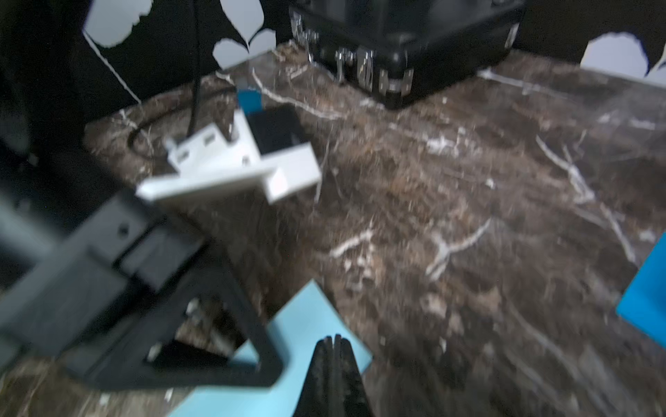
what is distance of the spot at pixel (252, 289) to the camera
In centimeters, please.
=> About 17.4 centimeters.
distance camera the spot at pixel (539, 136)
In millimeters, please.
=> I'd say 235 millimeters.
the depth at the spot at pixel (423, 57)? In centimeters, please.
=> Depth: 25.1 centimeters.
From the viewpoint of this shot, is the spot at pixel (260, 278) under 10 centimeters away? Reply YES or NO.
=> NO
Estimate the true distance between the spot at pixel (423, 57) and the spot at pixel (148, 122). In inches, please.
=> Roughly 14.9 inches.
